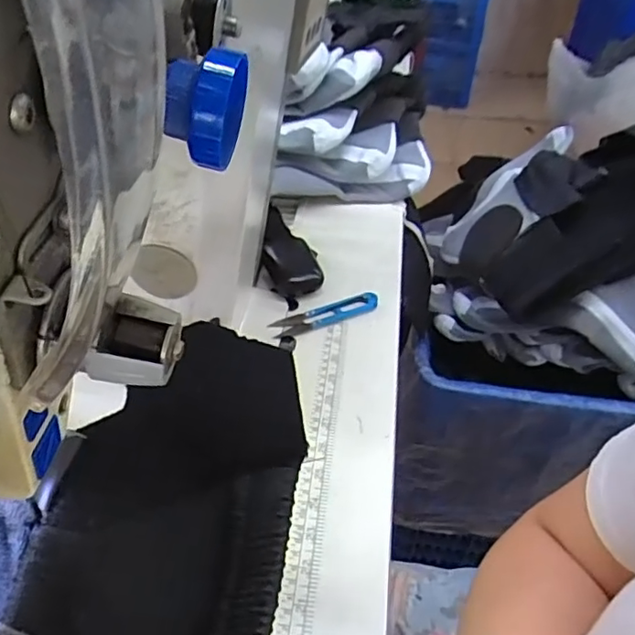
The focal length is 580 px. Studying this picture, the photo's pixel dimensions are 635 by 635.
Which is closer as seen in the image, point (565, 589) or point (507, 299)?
point (565, 589)

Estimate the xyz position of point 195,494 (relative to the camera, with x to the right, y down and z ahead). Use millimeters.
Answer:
(-54, 78, 257)

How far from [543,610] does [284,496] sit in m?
0.190

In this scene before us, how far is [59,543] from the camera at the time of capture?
0.226m

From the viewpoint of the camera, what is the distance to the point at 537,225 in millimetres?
753

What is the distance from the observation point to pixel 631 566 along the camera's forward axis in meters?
0.329

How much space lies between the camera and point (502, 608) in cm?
33.5

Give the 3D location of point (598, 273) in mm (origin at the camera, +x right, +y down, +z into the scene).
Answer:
(356, -56, 739)

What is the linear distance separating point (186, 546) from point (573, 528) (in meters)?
0.245

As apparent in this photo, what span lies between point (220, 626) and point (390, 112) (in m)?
0.798

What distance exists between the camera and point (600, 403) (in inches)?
30.77

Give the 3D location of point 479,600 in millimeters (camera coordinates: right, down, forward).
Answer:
(96, 167, 345)

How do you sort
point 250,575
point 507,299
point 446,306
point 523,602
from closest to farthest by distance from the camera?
point 250,575 < point 523,602 < point 507,299 < point 446,306

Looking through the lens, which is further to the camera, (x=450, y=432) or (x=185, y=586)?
(x=450, y=432)

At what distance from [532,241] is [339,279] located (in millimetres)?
265

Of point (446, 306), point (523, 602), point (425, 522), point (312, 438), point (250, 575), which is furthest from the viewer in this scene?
point (425, 522)

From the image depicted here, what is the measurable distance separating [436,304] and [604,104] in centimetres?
163.4

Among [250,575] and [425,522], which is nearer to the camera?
[250,575]

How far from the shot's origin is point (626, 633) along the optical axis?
27.6cm

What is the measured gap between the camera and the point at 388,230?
76.4 cm

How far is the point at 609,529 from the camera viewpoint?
1.108 feet

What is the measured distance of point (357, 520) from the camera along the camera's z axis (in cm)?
44.8

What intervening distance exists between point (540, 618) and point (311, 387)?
10.78 inches
